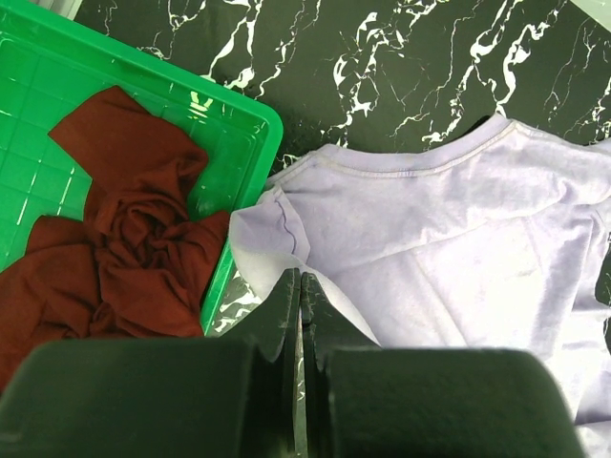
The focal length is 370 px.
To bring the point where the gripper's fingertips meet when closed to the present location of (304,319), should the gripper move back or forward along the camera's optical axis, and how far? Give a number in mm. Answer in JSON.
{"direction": "back", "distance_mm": 53}

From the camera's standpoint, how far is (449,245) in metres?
0.391

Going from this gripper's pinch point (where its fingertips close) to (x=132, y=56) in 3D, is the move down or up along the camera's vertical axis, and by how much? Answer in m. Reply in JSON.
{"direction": "up", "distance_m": 0.142}

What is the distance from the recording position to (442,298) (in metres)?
0.396

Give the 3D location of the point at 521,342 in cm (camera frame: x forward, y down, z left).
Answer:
(42.2, 12.6, -24.6)

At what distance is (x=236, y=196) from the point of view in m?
0.336

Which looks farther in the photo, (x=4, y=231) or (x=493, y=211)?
(x=493, y=211)

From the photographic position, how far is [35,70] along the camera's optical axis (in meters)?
0.296

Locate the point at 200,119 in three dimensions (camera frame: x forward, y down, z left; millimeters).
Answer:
(324, -98, 93)

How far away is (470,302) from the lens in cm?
40.3

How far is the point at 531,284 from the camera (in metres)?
0.416

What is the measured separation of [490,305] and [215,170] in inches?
12.78

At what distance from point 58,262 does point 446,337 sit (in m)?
0.374

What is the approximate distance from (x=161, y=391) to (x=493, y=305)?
1.451 feet

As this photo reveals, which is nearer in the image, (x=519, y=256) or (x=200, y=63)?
(x=200, y=63)

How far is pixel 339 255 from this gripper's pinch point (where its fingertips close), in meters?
0.221

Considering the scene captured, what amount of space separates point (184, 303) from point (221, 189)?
120mm

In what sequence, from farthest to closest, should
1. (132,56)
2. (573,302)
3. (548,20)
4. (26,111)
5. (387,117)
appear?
1. (573,302)
2. (548,20)
3. (387,117)
4. (26,111)
5. (132,56)

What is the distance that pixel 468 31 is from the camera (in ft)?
1.212

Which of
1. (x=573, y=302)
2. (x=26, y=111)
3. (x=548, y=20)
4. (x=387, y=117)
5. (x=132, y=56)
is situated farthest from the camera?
(x=573, y=302)

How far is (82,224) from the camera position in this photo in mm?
308

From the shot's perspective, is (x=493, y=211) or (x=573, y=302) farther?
(x=573, y=302)

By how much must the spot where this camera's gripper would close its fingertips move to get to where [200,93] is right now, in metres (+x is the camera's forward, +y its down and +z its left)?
(0.126, -0.122, 0.078)

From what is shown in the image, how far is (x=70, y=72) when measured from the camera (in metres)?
0.301

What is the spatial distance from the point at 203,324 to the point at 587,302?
0.438 metres

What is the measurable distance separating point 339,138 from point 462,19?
0.575 ft

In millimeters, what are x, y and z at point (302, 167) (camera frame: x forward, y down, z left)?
(350, -61, 4)
